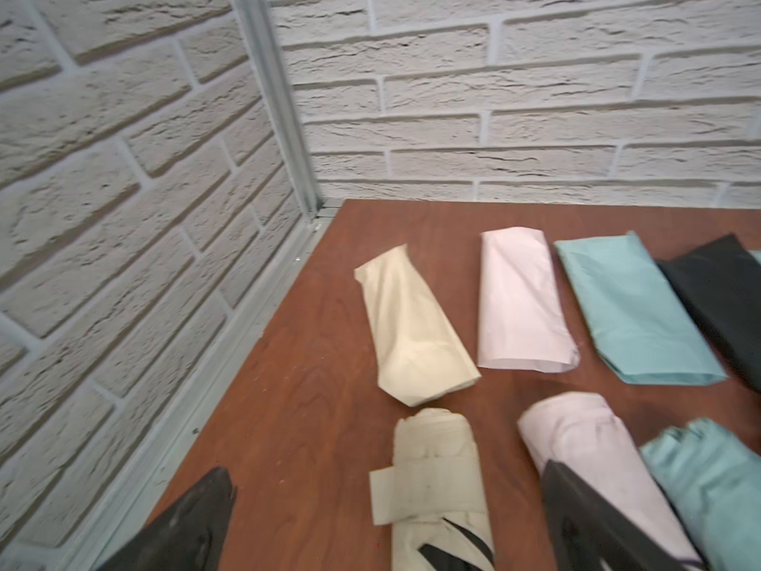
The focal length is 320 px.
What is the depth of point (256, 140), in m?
0.458
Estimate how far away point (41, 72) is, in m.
0.234
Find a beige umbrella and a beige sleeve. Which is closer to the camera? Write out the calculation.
Beige umbrella: pixel (436, 484), depth ≈ 20.5 cm
Beige sleeve: pixel (410, 326), depth ≈ 30.9 cm
Depths: 20.5 < 30.9
Closer: beige umbrella
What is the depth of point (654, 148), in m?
0.425
